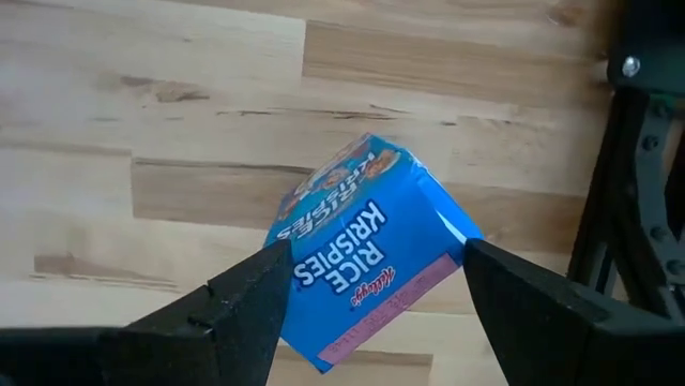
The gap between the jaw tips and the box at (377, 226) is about 10 millimeters.
